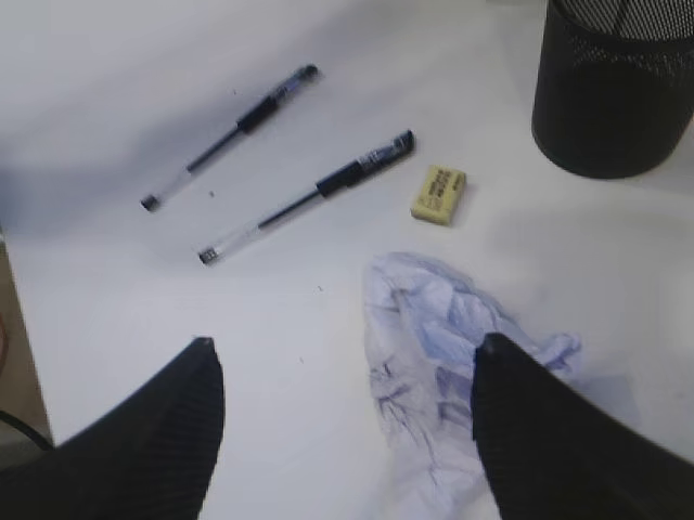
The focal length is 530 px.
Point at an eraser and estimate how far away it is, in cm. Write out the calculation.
Pixel: (435, 205)
Edge pixels: (428, 221), (449, 168)
Apparent size = √((449 − 428)² + (221 − 168)²) = 57 px
Physical size ≈ 3.4 cm
Depth = focal length × physical size / apparent size = 530 × 3.4 / 57 = 31.6 cm
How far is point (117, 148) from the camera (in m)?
0.394
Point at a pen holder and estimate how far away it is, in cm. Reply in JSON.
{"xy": [613, 111], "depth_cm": 24.7}
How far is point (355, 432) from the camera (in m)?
0.264
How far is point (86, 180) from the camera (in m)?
0.387
